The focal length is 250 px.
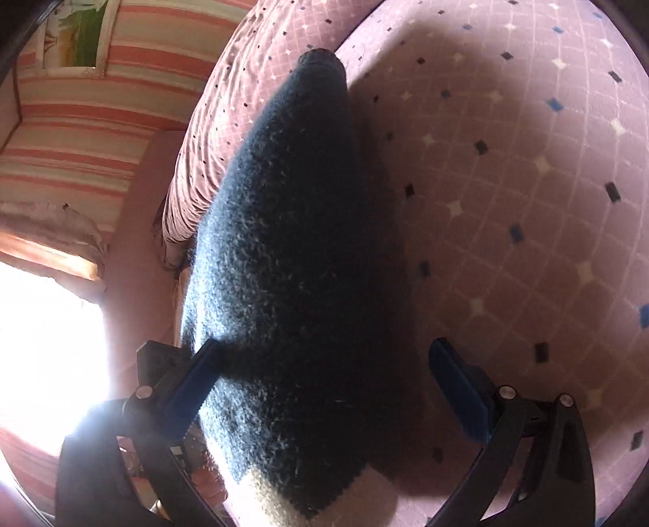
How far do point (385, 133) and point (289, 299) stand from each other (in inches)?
5.49

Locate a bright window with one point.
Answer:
[44, 345]

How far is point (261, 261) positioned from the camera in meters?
0.105

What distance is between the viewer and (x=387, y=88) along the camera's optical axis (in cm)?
16.5

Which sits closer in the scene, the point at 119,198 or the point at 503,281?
the point at 503,281

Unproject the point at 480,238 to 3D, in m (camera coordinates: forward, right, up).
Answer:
(0.098, 0.071, 0.013)

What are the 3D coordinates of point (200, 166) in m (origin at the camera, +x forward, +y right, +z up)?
(0.542, -0.314, 0.255)

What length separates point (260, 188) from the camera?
0.117m

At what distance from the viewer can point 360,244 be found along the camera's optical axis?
0.396 ft

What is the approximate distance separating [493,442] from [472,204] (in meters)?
0.101

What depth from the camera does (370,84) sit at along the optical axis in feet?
0.609

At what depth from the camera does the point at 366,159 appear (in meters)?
0.176

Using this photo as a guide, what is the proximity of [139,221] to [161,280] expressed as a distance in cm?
37.8

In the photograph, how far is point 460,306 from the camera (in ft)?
0.335

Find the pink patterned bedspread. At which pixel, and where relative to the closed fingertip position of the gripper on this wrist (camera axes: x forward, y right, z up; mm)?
(527, 203), offset (-51, 86, 64)

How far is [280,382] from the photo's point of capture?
0.295ft

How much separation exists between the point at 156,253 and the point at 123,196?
0.538m

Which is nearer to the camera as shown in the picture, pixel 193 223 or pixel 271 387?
pixel 271 387

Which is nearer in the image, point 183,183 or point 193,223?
point 183,183
